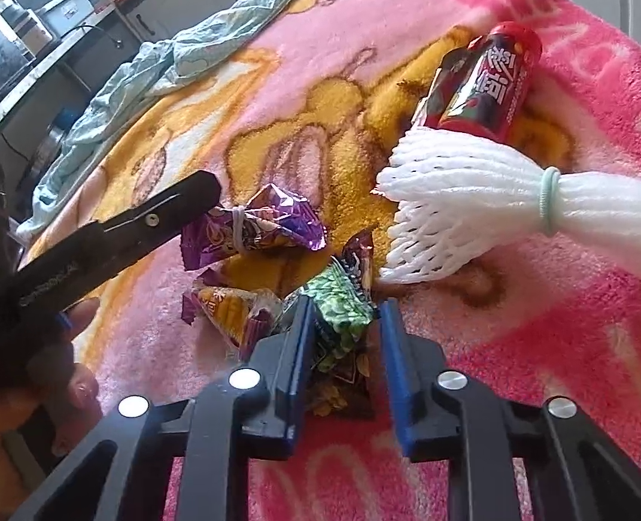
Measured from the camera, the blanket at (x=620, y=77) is 13 centimetres away.
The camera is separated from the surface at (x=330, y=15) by 33 centimetres.
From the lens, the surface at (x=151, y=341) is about 21 centimetres away.
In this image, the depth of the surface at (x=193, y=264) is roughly 21 centimetres.
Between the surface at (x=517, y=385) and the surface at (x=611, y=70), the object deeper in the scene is the surface at (x=611, y=70).
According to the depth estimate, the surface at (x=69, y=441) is 13 centimetres from the camera.
